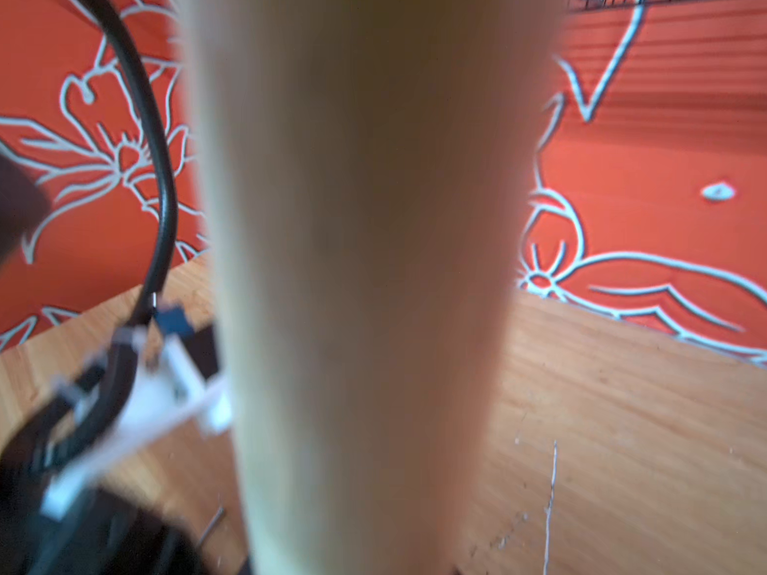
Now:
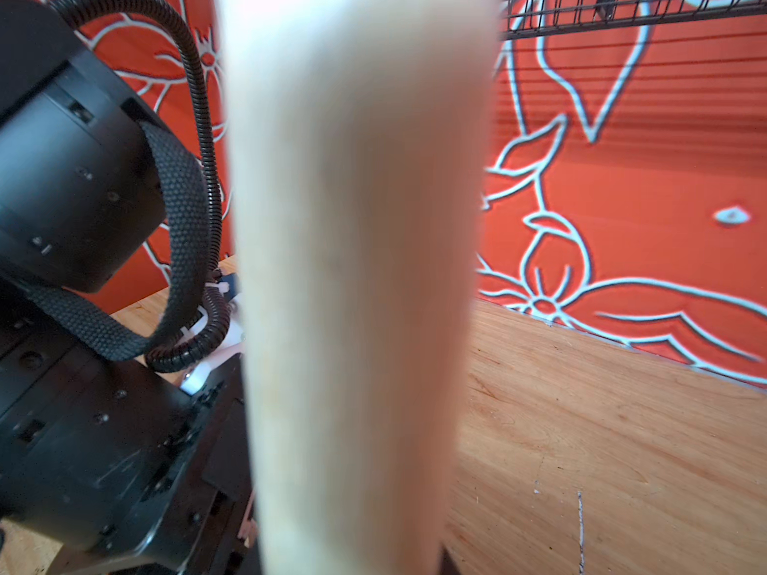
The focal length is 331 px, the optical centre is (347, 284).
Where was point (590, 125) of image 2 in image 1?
[585, 104]
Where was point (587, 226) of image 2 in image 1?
[581, 203]
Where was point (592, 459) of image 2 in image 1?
[570, 415]
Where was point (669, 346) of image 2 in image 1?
[656, 318]
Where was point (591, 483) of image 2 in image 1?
[567, 435]
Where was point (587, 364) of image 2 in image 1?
[575, 333]
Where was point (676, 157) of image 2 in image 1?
[667, 135]
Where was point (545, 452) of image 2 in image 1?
[528, 409]
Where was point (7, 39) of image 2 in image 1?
moved
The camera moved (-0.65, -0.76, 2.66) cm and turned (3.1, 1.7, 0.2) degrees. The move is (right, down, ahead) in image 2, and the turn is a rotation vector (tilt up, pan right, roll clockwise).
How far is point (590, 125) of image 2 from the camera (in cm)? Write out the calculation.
Same point in image 1: (585, 104)
Lens distortion: small, but non-square pixels can throw off triangulation
Estimated depth ≈ 32.5 cm
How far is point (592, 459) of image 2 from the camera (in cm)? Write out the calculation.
Same point in image 1: (570, 415)
Lens distortion: small, but non-square pixels can throw off triangulation
Estimated depth ≈ 25.9 cm
